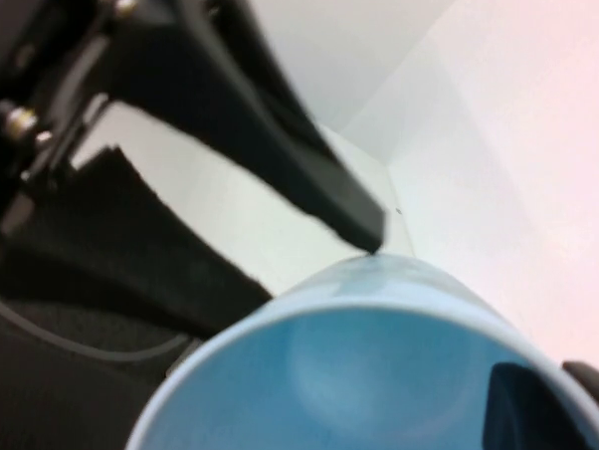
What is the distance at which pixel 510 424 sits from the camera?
0.314 ft

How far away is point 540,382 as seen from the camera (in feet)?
0.321

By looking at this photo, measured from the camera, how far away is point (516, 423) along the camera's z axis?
9.1 cm

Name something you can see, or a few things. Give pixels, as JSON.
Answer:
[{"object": "cup", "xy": [385, 386]}]

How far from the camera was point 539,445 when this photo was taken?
8.2 cm

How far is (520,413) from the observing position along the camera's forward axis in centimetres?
9.2

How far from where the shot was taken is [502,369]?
108 millimetres

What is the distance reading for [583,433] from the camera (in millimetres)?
85

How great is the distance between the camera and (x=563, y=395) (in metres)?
0.093
